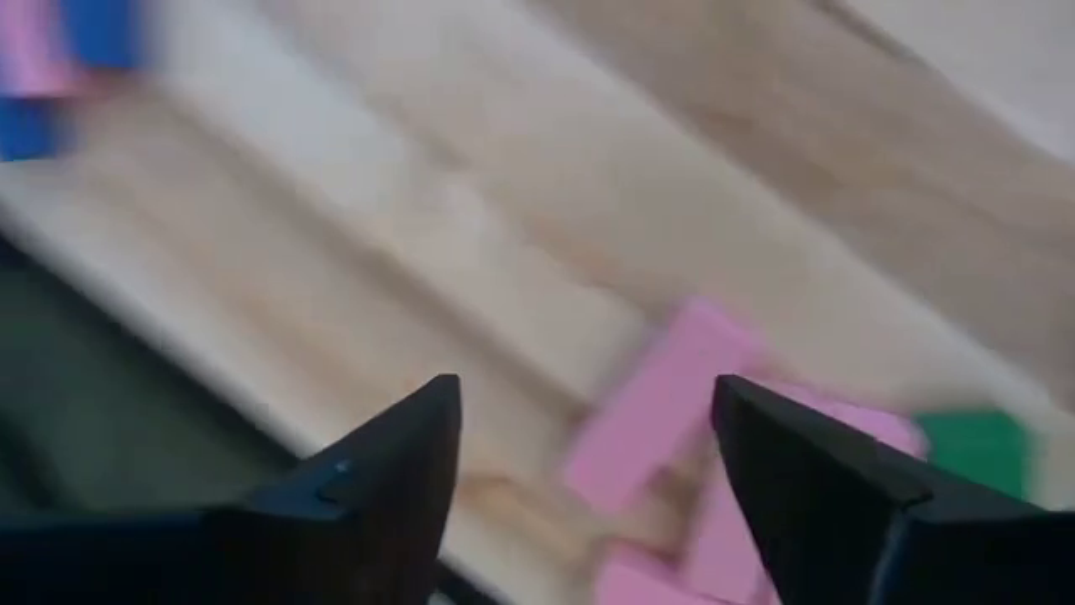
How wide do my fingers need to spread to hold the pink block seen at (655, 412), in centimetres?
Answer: 2.8 cm.
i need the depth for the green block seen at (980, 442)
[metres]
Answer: 0.151 m.
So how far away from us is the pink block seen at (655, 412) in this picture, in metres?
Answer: 0.181 m.
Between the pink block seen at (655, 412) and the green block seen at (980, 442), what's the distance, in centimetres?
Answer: 9.0 cm.
